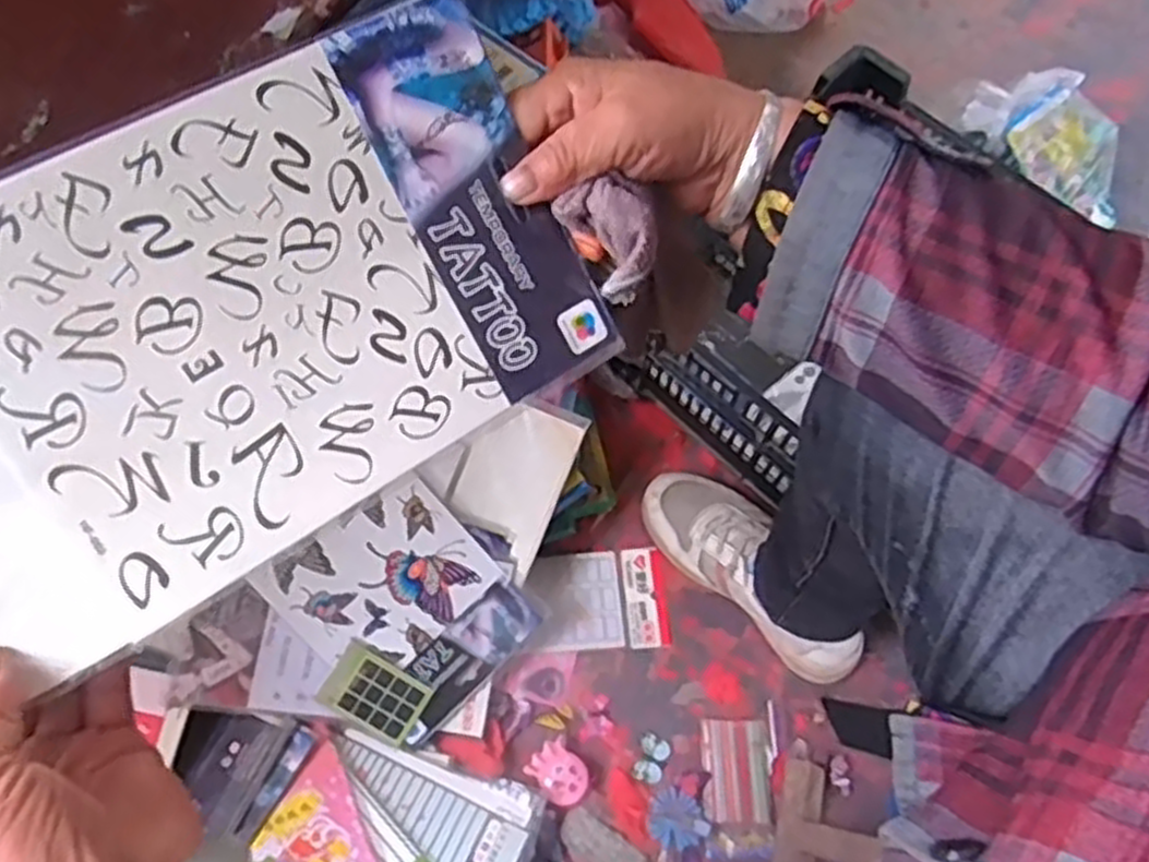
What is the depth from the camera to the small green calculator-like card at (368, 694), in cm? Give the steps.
Edge pixels: (332, 669), (418, 724)
Real size across the view ≈ 8.7 cm
Size in the image = √((418 − 332)² + (724 − 669)²) = 102 px
Focal length ≈ 840 px
Distance from the camera = focal length × real size ÷ size in the image = 840 × 8.7 ÷ 102 = 71.6 cm
